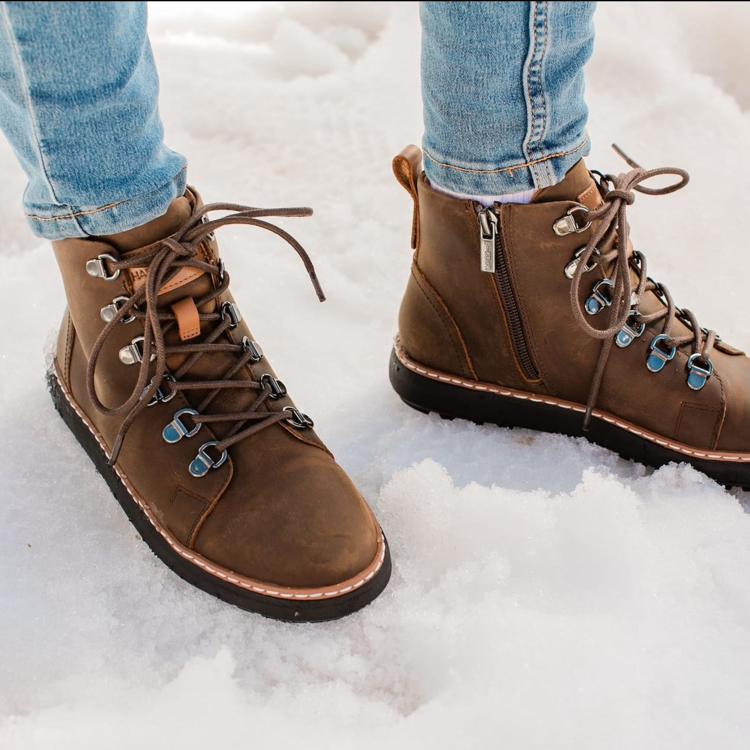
[INFO] the brown leather boot at (208, 423) observed depth (centimetres): 67.0
[INFO] estimated depth of the denim cuff at (502, 173) (centimetres): 67.2
[INFO] the black rubber sole at (200, 575) range from camera (centimetres): 65.5
[INFO] the white sock depth (centimetres): 69.0
[INFO] measured depth of the spot at pixel (121, 200) (centimetres): 62.0
[INFO] camera range to the brown shoelace at (621, 278) (centimetres): 69.8
[INFO] depth to the spot at pixel (115, 179) (centimetres): 61.4
[INFO] the spot at pixel (592, 252) depth (from camera) (centimetres): 69.3
